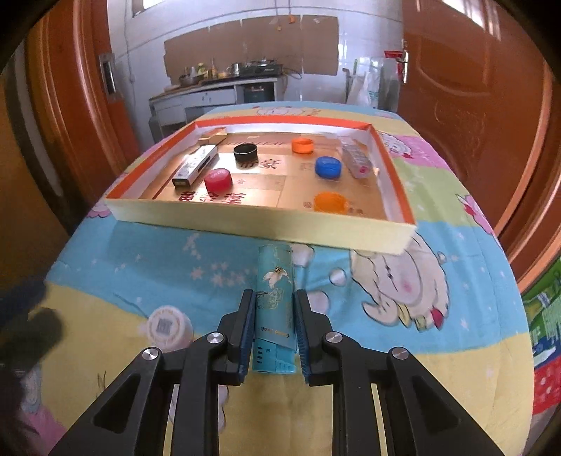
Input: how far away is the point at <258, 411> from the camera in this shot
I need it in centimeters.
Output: 8.9
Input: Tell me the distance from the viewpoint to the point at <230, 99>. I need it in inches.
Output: 57.7
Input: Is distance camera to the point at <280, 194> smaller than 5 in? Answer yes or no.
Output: No
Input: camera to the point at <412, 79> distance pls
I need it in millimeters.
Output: 613
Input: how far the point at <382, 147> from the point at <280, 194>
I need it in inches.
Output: 5.6
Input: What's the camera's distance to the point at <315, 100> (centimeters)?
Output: 175.5
